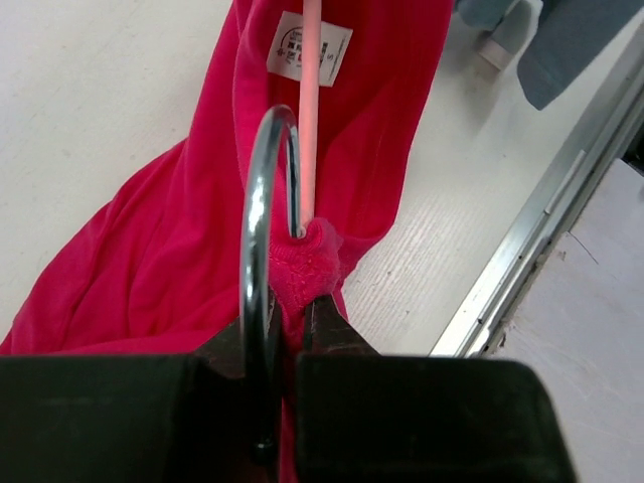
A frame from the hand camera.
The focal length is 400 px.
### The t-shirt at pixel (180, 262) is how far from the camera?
12.2 in

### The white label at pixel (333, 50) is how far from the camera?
6.4 in

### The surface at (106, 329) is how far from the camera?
12.0 in

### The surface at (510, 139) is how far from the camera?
14.4 in

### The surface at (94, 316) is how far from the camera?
12.0 in

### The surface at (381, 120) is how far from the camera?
6.9 in

